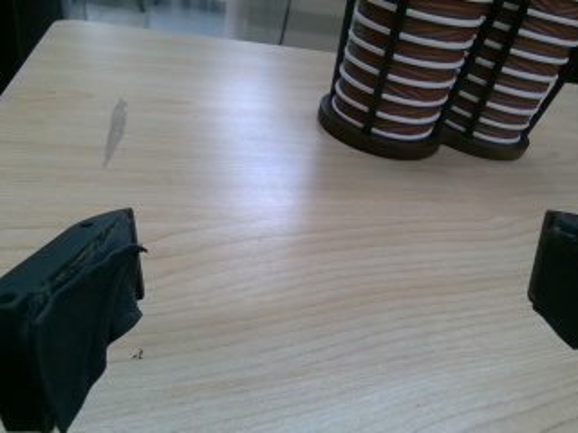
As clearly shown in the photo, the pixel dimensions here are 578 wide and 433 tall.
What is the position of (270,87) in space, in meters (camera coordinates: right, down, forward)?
(-0.018, -0.123, 0.373)

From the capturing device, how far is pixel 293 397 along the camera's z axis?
139 mm

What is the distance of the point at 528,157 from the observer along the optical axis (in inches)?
14.04

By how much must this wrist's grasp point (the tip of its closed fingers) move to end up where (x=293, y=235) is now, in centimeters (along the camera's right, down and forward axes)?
(-0.9, 0.3, 9.6)

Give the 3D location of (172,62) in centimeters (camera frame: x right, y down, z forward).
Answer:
(-11.1, -14.8, 37.5)

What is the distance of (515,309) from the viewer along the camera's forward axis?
0.638 feet

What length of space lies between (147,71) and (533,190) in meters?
0.34

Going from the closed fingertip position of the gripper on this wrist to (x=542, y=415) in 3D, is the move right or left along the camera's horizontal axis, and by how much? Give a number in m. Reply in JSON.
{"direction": "right", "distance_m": 0.088}

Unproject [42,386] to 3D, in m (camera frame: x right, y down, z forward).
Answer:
(-0.036, 0.025, 0.057)

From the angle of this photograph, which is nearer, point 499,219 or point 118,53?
point 499,219

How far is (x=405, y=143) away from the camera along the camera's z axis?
299 mm

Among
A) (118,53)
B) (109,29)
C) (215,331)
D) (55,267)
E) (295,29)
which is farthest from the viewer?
(295,29)

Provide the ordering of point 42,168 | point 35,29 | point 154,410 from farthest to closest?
point 35,29, point 42,168, point 154,410

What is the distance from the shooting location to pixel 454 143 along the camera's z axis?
337 millimetres

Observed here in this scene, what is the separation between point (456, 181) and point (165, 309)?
229mm

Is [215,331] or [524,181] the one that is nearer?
[215,331]

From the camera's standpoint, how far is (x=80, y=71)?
322 mm

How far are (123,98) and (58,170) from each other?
4.12 inches

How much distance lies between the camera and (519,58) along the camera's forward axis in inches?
11.57

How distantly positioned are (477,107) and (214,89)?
0.22m

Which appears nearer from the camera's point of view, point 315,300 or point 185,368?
point 185,368

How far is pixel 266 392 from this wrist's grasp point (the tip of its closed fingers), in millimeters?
64

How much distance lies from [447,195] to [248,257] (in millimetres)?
158

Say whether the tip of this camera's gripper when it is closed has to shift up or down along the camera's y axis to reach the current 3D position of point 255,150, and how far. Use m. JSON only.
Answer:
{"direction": "up", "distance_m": 0.053}

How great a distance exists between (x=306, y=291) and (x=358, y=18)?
20.5 centimetres

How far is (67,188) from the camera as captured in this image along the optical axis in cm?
20.6

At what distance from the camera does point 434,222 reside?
0.797ft
